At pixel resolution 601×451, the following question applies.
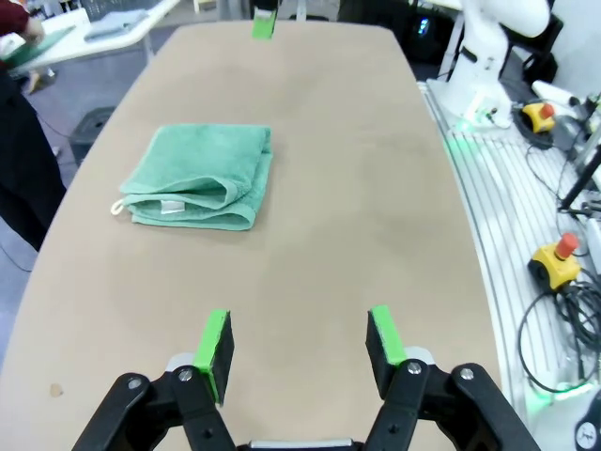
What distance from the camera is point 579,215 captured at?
63.0cm

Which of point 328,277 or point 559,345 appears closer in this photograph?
point 328,277

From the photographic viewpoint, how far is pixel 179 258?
389mm

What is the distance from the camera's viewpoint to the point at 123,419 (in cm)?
7.6

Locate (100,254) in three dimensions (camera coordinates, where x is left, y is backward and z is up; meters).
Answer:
(0.257, -0.388, -0.029)

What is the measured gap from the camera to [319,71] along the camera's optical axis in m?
0.642

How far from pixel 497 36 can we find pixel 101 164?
2.835ft

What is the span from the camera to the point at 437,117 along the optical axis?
0.795 m

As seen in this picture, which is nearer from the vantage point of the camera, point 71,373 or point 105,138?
point 71,373

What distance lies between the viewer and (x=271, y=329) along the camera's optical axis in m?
0.345

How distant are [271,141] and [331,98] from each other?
16.2 centimetres

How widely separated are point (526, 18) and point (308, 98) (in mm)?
504

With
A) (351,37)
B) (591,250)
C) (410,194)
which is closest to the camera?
(410,194)

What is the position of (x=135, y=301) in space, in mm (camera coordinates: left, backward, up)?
(188, -355, -80)

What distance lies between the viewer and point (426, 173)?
0.483m

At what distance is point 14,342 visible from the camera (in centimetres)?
30.7

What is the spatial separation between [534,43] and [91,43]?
105.91 inches

